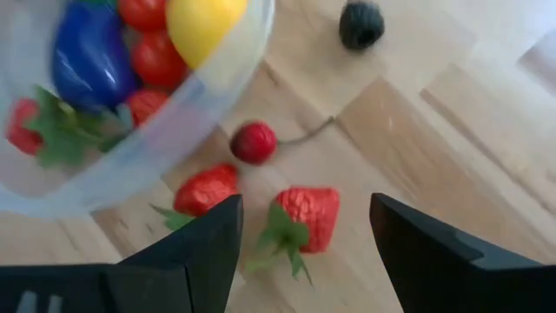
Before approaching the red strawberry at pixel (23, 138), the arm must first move 13.2 cm left and 1.8 cm up.
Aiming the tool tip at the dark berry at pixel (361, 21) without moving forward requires 2.8 cm right and 7.0 cm up.
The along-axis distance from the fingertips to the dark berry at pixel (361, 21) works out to 5.8 cm.
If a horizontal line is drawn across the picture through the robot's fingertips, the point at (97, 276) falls below it.
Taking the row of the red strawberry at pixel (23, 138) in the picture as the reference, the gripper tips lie below it.
